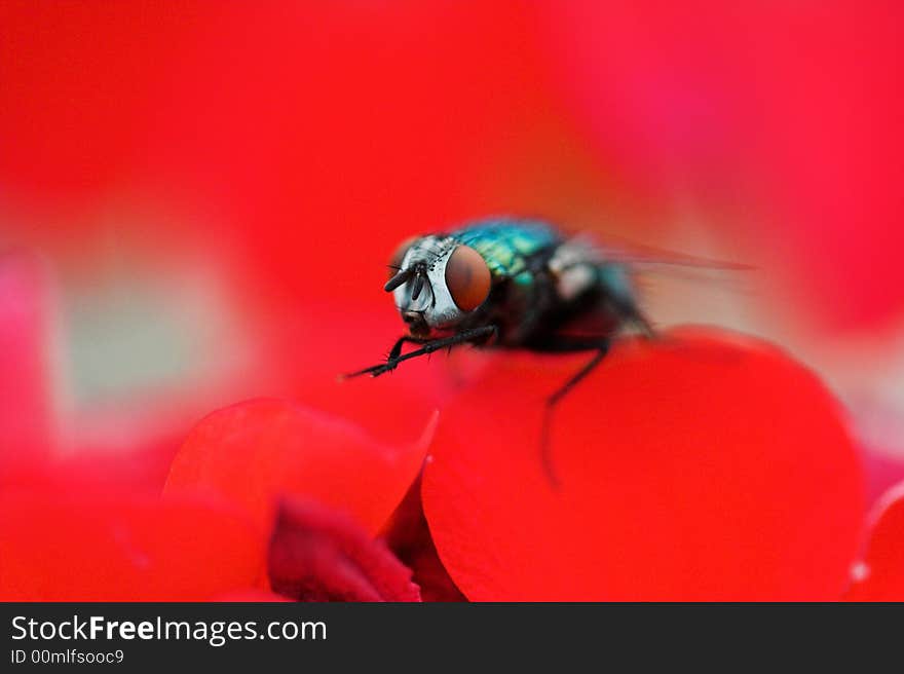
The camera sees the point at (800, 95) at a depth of 77 millimetres.
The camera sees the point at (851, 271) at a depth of 74 millimetres.
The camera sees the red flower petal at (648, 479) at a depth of 52 millimetres.
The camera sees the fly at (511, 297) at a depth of 61 millimetres.
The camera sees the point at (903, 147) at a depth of 76 millimetres.
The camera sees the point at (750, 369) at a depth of 52 millimetres.
